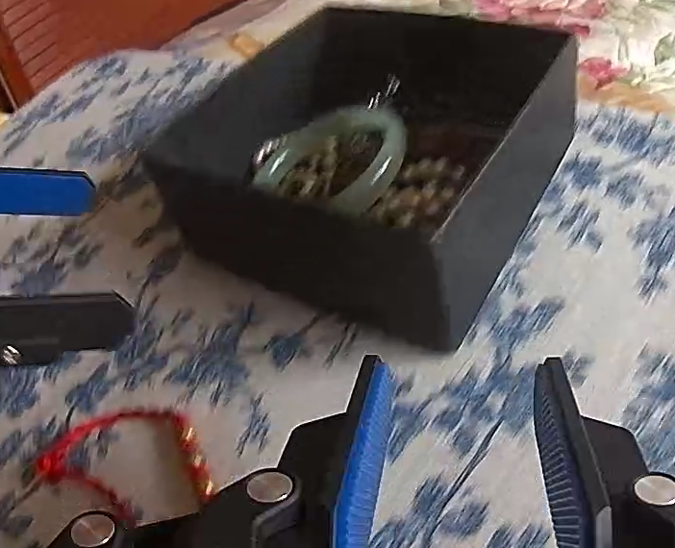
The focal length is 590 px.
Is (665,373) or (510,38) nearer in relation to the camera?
(665,373)

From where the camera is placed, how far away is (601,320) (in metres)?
0.183

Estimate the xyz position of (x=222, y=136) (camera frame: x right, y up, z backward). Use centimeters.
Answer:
(-5.0, 5.7, -24.5)

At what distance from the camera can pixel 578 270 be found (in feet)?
0.652

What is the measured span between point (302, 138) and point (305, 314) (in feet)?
0.279

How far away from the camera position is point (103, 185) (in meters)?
0.313

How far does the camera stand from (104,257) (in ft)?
0.882

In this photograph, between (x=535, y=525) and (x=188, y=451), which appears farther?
(x=188, y=451)

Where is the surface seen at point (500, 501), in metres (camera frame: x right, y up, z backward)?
(0.043, -0.065, -0.153)

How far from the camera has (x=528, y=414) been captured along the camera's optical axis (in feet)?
0.554

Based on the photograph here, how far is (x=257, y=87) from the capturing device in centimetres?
25.2

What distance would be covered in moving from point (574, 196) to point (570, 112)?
0.036 m

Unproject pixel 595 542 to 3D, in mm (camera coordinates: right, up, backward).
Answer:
(33, -37, -69)

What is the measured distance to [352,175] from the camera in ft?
0.787

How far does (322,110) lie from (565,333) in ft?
0.544

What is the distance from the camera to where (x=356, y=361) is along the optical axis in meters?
0.198

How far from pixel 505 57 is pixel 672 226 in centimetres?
10.0

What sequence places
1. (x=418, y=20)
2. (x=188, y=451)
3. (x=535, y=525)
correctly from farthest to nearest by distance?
1. (x=418, y=20)
2. (x=188, y=451)
3. (x=535, y=525)

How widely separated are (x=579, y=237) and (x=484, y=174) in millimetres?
69

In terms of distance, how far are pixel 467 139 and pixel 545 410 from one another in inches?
6.22

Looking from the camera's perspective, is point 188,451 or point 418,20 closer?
point 188,451

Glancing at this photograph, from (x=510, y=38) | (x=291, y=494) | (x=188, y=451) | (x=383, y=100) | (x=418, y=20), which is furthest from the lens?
(x=383, y=100)

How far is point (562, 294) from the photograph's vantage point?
0.194 meters
